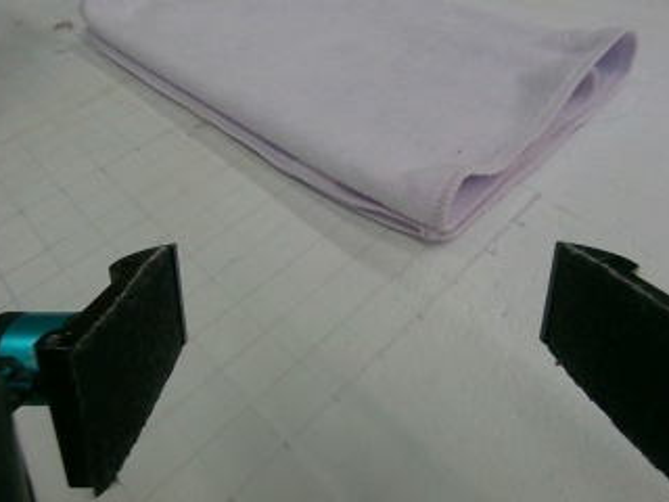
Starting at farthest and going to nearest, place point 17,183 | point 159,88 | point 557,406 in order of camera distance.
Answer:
point 159,88 > point 17,183 > point 557,406

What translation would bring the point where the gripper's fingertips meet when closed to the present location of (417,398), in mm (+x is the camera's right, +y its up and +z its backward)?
(25, -45, -47)

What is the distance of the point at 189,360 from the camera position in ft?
0.567

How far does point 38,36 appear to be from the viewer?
1.237 ft

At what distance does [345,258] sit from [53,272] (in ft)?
0.447

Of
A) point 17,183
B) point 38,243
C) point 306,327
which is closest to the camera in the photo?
point 306,327

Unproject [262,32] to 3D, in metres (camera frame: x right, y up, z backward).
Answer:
(-0.056, 0.170, -0.350)

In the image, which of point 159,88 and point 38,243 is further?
point 159,88

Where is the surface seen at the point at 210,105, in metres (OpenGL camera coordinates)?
(-0.078, 0.091, -0.282)

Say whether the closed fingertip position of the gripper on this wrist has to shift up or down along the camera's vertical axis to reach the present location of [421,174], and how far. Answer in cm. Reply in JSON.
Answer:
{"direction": "up", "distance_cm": 4.0}

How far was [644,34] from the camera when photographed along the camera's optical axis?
1.041 ft

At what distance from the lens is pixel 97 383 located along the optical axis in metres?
0.066

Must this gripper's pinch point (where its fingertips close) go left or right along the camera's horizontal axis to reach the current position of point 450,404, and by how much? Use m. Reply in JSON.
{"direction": "right", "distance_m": 0.036}

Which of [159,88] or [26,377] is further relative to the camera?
[159,88]

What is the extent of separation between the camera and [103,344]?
68mm

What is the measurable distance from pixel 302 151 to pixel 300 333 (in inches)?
4.16

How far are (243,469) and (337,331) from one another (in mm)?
60

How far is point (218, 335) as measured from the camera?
0.180 meters

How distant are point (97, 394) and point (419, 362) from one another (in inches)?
4.87

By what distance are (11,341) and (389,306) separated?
0.452 feet

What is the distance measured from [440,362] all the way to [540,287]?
0.181ft

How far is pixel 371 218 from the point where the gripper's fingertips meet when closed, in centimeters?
10.7

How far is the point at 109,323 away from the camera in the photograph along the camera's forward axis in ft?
0.231

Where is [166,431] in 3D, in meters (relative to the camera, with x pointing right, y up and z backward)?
(-0.059, -0.063, -0.156)

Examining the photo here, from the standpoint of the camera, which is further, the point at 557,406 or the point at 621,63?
the point at 621,63

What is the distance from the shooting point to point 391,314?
18.2 cm

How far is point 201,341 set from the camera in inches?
7.02
